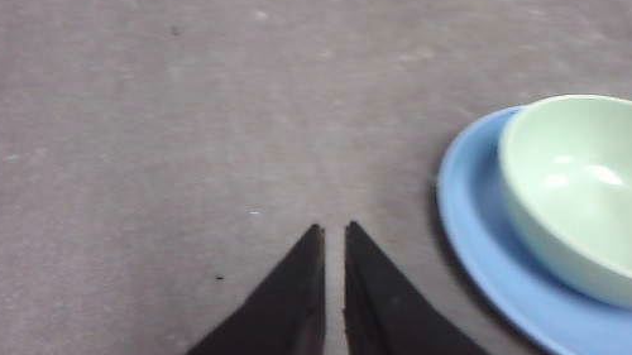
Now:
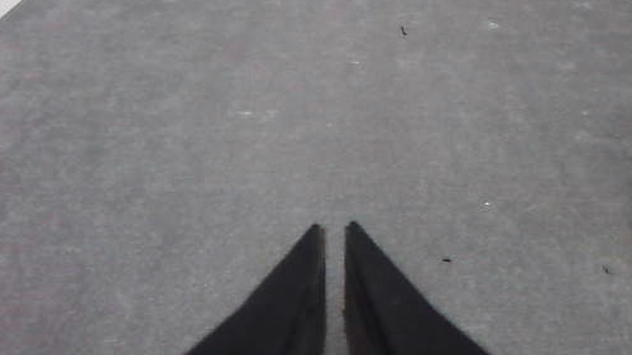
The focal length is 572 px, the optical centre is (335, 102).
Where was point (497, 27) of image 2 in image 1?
[264, 16]
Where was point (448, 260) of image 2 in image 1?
[220, 278]
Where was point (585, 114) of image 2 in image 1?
[338, 103]
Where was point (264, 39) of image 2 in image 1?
[25, 60]
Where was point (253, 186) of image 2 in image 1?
[28, 242]
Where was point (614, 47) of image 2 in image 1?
[365, 27]
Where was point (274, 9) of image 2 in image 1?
[34, 19]
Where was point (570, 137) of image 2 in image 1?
[325, 129]
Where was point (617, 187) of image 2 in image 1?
[360, 174]
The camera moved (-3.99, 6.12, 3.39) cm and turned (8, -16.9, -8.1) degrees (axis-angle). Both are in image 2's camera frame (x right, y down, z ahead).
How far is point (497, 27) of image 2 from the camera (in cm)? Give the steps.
Match in image 1: (264, 16)
Lens distortion: small
Corrected for the turn = (264, 16) rotated by (-8, 16.9, 8.1) degrees = (441, 99)
Parallax in y = 99 − 27 = 72 px
Pixels from centre = 99 − 102 = -3 px
Depth = (focal length × move down − pixels from centre × move ahead) ÷ parallax = (572 × 6.12 − (-3) × 3.39) ÷ 72 = (3500.64 − (-10.17)) ÷ 72 = 3510.81 ÷ 72 = 48.8 cm
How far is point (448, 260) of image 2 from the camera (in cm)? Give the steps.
Match in image 1: (220, 278)
Lens distortion: small
Corrected for the turn = (220, 278) rotated by (-8, 16.9, 8.1) degrees = (358, 358)
Parallax in y = 358 − 260 = 98 px
Pixels from centre = 358 − 102 = 256 px
Depth = (focal length × move down − pixels from centre × move ahead) ÷ parallax = (572 × 6.12 − 256 × 3.39) ÷ 98 = (3500.64 − 867.84) ÷ 98 = 2632.8 ÷ 98 = 26.9 cm
